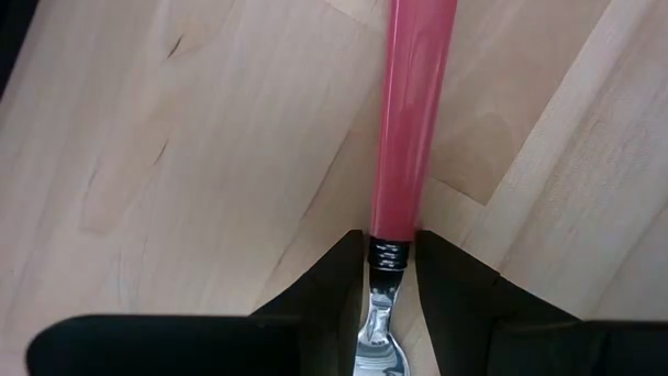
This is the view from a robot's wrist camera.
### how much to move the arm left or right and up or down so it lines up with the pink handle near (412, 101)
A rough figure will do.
Go 0 centimetres to the right and 4 centimetres up.

